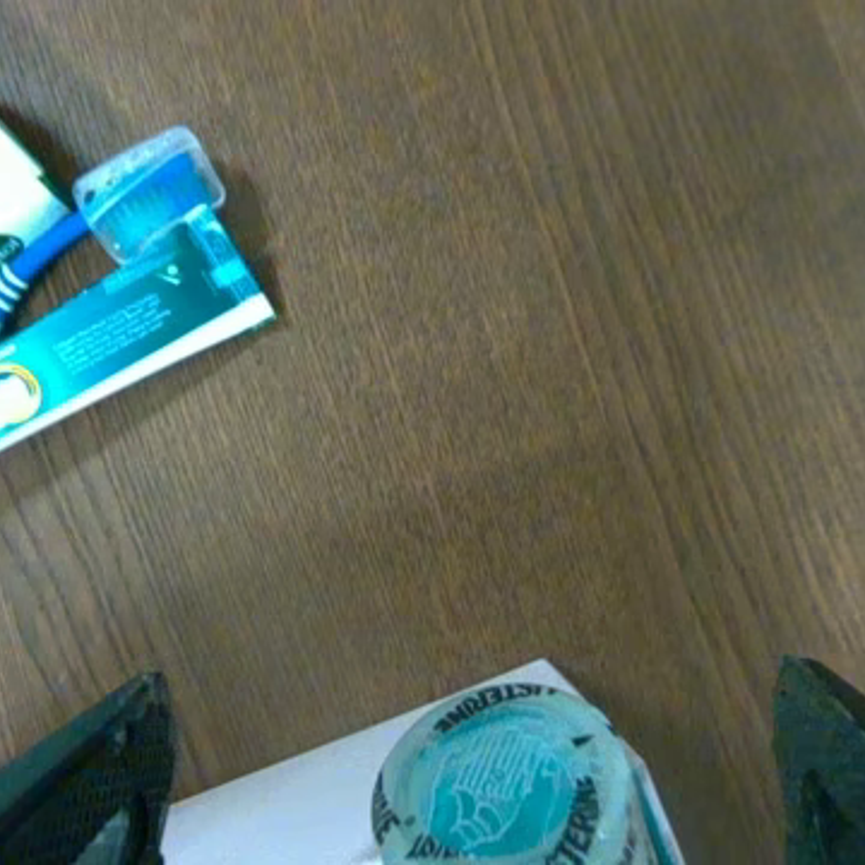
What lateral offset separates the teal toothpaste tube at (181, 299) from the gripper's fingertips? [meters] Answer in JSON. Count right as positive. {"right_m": -0.071}
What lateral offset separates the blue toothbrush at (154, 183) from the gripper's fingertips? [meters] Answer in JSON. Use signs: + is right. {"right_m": -0.079}
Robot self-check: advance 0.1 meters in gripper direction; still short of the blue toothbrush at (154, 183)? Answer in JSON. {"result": true}
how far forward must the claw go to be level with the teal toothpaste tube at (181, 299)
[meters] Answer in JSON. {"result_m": 0.132}
